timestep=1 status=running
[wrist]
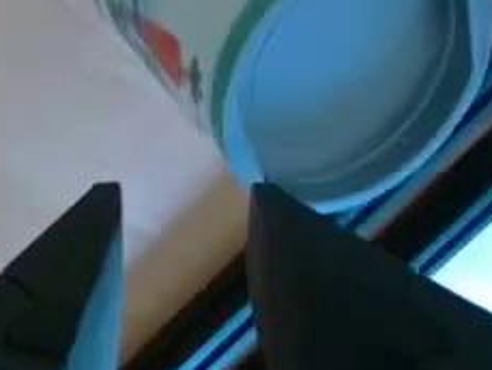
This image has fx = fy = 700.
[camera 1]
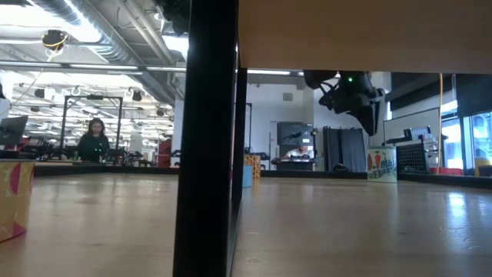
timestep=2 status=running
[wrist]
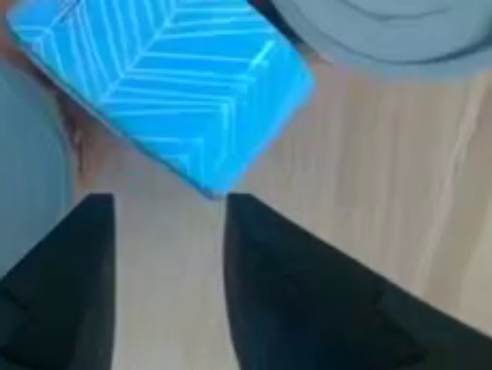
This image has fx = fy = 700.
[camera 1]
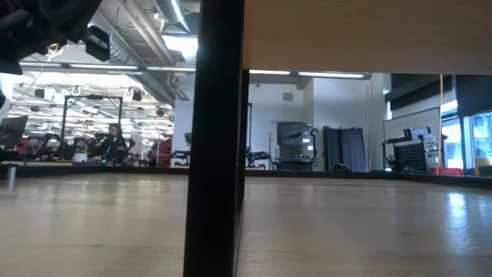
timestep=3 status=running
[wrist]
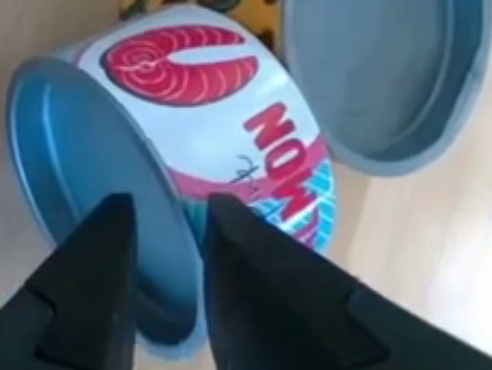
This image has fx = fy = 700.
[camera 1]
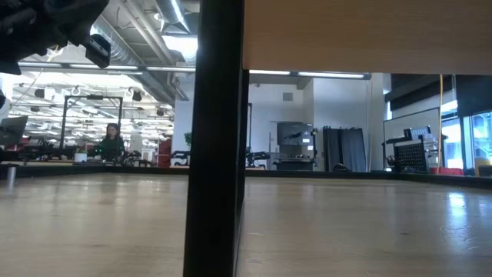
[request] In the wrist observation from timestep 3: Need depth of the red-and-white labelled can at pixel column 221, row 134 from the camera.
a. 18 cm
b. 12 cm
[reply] b. 12 cm
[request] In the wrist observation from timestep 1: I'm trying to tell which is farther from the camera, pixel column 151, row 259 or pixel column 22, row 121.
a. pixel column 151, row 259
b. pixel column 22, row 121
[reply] a. pixel column 151, row 259
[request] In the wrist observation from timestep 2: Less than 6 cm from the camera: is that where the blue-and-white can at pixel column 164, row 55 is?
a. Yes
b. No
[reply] b. No
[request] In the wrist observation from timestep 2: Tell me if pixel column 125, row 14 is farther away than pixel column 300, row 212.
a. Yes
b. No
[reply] b. No
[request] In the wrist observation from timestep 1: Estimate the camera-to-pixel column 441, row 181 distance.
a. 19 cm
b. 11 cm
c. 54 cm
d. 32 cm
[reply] d. 32 cm
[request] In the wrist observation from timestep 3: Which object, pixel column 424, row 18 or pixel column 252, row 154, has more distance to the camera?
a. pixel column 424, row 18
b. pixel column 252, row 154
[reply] a. pixel column 424, row 18
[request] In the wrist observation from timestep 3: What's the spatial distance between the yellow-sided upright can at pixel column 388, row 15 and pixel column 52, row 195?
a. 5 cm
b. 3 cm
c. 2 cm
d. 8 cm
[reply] d. 8 cm
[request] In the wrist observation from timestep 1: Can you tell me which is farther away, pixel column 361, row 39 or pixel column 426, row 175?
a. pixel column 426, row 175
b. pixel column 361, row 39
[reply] a. pixel column 426, row 175
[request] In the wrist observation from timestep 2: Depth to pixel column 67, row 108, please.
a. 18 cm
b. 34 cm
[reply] a. 18 cm
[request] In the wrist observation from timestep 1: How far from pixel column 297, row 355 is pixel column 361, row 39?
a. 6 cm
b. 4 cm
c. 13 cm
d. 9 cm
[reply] d. 9 cm
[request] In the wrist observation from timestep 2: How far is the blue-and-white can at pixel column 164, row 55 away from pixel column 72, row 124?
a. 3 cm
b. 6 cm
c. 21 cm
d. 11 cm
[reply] b. 6 cm
